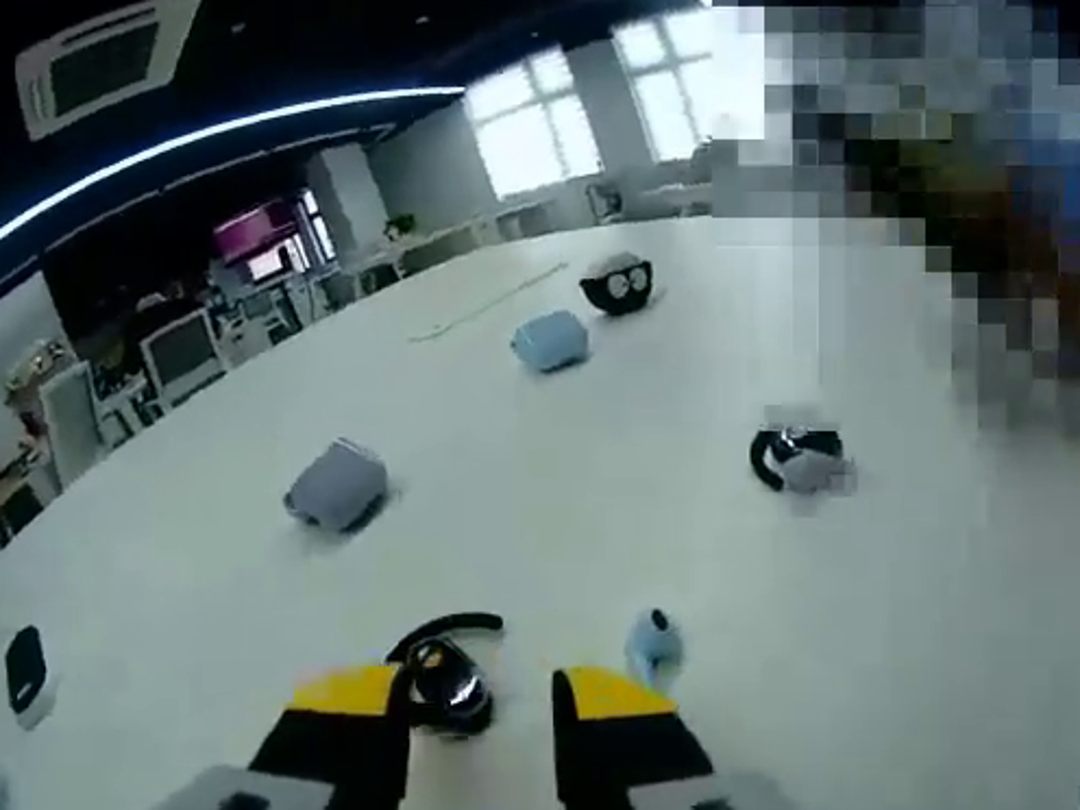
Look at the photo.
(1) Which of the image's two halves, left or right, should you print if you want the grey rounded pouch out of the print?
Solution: Right.
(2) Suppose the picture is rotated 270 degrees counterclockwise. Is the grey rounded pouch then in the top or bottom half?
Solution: Top.
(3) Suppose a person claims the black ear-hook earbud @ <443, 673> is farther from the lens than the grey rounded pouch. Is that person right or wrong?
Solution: Wrong.
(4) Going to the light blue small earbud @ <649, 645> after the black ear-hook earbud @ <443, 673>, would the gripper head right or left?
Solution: Right.
